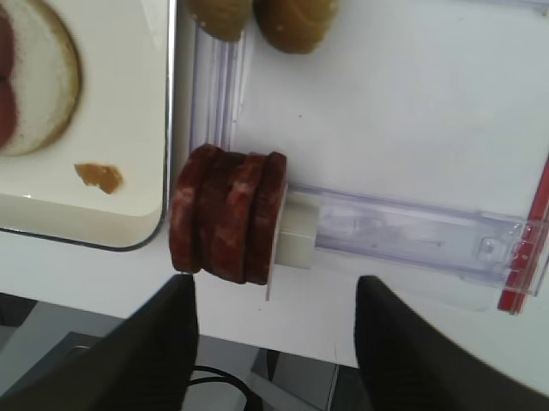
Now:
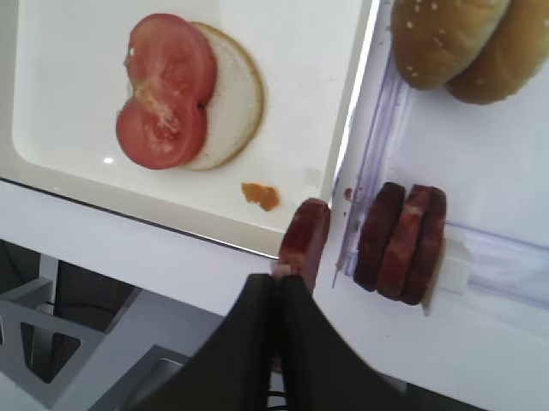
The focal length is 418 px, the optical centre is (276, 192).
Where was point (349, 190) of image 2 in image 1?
hidden
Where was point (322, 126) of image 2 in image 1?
[153, 90]
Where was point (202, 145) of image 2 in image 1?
[14, 126]
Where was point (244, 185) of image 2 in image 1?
[77, 166]
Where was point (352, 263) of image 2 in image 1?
hidden
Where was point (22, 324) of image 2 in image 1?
out of view
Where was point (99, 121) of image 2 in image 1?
out of view
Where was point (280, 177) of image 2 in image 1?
[115, 156]
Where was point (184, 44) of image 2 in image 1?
out of view
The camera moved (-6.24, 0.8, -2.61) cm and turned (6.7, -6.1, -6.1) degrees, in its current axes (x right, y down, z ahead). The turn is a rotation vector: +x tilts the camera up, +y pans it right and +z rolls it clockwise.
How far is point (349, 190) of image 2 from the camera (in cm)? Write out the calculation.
In image 1: hidden, so can't triangulate
Depth ≈ 25.6 cm
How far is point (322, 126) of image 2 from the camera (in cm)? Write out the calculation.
In image 1: (153, 90)
Lens distortion: small
Without the rotation = (153, 90) rotated by (-6.7, 6.1, 6.1) degrees = (211, 133)
Shift in x = 211 - 322 = -111 px
Pixels from centre = 211 - 276 = -65 px
Depth = (focal length × move right - pixels from centre × move ahead) / shift = (418 × (-6.24) - (-65) × (-2.61)) / (-111) = (-2608.32 - 169.65) / (-111) = -2777.97 / (-111) = 25.0 cm
